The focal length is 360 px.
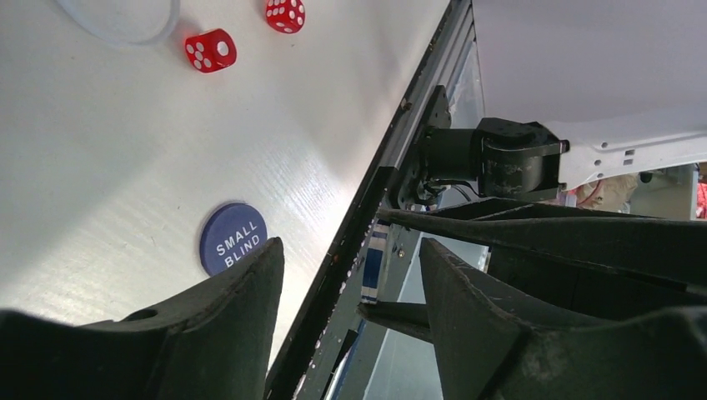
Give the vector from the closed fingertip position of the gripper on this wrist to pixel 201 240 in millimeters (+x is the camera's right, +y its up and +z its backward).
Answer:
(-84, -4, -48)

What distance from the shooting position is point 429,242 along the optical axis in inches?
5.16

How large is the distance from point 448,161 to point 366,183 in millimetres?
114

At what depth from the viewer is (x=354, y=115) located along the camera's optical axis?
0.321 m

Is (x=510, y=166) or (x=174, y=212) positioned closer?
(x=174, y=212)

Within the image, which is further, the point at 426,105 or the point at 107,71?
the point at 426,105

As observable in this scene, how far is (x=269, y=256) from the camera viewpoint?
0.120 meters

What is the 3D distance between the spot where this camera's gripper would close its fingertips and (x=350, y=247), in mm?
189

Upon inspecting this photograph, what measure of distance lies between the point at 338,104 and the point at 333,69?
2.8 centimetres

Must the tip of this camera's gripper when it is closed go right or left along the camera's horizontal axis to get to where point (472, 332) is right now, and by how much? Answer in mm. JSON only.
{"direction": "right", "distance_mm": 28}

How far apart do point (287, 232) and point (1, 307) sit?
15.2 centimetres

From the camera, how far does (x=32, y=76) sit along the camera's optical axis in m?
0.129

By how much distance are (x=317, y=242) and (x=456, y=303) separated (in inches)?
8.14

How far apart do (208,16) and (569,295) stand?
22.4 cm

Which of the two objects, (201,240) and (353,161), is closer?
(201,240)

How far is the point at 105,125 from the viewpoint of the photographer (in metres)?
0.151

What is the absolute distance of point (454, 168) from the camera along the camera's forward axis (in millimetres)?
411

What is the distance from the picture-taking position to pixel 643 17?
0.521 metres

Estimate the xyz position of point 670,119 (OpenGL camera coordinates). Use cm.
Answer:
(31.8, 8.3, -35.7)

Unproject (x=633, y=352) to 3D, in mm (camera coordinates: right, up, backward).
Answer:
(30, -17, -39)

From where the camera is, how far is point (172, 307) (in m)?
0.077

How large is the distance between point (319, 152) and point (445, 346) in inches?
8.00

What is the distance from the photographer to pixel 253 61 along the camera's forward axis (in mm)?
217

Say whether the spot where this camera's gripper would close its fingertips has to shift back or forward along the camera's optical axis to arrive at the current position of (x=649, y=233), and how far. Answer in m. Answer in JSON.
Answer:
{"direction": "back", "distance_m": 0.022}

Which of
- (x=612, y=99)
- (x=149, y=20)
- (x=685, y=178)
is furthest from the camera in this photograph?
(x=685, y=178)

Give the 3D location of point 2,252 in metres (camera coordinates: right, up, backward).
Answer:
(-0.126, -0.018, -0.127)

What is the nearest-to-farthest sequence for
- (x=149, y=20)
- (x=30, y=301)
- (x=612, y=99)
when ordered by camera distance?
(x=30, y=301) < (x=149, y=20) < (x=612, y=99)
